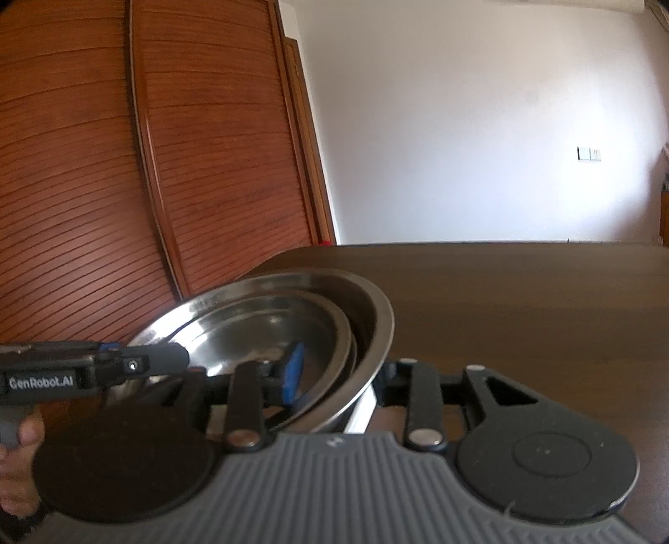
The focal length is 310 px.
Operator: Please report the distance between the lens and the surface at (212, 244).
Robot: 966 millimetres.
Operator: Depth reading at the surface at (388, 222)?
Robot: 2153 millimetres.
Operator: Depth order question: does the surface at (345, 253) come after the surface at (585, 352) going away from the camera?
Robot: Yes.
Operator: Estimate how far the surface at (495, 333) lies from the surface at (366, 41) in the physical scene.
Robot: 2192 millimetres.
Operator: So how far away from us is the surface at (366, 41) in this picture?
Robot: 1652 millimetres.
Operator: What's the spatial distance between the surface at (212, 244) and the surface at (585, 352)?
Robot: 1019 millimetres.
